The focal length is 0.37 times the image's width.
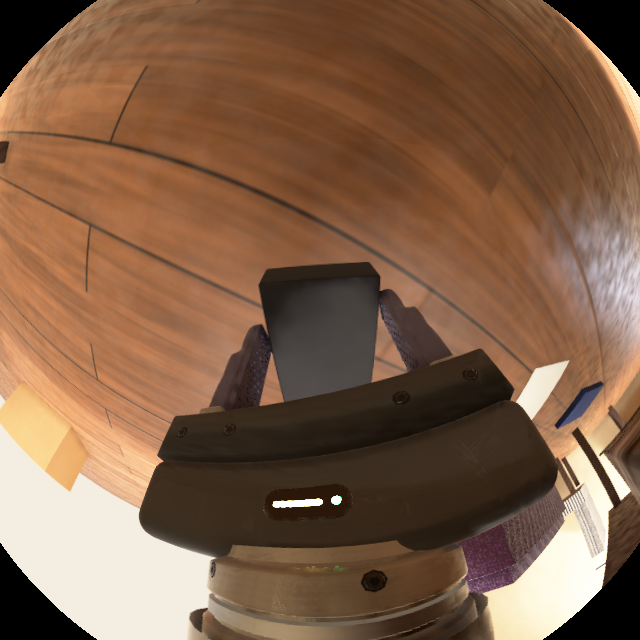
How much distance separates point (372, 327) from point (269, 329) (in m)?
0.064

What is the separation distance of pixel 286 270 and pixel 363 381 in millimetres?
97

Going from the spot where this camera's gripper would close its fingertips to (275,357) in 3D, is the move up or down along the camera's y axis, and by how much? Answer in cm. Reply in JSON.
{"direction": "down", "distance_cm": 2.5}

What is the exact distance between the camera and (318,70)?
159 millimetres

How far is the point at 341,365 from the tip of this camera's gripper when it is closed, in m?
0.035

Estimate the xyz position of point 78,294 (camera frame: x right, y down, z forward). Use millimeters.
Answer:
(-460, -49, 276)

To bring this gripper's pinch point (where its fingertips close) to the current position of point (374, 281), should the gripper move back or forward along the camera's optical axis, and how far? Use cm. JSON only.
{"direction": "back", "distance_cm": 2.4}

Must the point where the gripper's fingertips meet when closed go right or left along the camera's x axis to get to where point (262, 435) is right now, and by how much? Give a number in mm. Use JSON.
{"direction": "left", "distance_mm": 17}

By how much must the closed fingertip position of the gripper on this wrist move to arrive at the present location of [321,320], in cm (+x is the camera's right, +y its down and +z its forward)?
(0.0, 0.0, -1.2)

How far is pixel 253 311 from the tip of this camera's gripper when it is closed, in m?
0.178

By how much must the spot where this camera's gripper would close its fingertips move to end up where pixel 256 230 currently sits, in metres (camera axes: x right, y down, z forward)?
(-0.076, -0.105, 0.102)

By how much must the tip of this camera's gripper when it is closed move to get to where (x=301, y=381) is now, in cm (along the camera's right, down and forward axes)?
(-1.5, 4.4, 1.4)

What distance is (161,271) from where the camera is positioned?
10.69 inches

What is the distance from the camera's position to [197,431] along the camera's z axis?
2.52 inches

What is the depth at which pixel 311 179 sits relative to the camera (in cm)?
22.9

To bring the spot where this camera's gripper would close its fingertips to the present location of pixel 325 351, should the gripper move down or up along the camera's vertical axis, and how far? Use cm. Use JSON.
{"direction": "down", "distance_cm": 2.0}

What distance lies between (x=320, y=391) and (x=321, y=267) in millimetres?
92

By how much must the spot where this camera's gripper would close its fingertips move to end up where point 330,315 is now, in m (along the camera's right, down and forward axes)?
(0.005, -0.003, -0.013)

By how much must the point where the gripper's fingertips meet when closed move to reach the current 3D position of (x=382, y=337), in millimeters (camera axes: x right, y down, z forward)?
(89, 25, 178)

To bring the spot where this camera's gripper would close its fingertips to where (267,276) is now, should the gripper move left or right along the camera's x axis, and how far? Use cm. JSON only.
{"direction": "left", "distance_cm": 3.3}
